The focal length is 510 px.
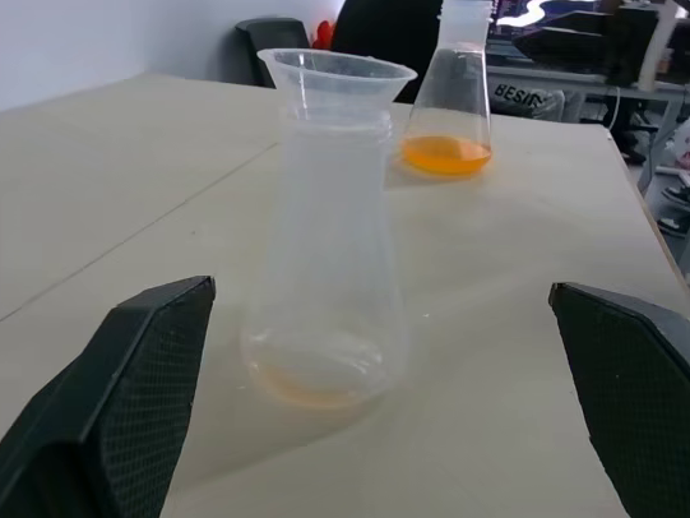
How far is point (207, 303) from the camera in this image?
97 millimetres

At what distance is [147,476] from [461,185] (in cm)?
47.7

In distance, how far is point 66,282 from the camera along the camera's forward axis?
32.3cm

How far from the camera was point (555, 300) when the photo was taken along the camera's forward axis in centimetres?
10.2

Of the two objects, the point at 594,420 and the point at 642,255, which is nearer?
the point at 594,420

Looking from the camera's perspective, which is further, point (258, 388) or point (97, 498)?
point (258, 388)

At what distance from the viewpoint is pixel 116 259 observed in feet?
1.15

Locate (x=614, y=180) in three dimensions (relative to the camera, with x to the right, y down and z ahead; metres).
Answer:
(0.296, -0.086, 0.548)

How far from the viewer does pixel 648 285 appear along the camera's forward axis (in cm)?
36.3

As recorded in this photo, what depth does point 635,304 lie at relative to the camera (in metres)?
0.08

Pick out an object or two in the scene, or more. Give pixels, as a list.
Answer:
- funnel [334, 78]

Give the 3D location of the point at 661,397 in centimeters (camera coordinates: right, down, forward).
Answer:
(4.3, 1.9, 6.8)

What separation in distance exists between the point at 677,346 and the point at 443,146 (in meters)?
0.44

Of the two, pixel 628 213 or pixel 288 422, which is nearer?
pixel 288 422

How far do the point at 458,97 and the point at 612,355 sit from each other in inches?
16.95

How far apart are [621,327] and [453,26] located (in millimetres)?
436

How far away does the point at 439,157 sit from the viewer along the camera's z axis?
0.49 m

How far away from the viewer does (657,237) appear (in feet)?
1.43
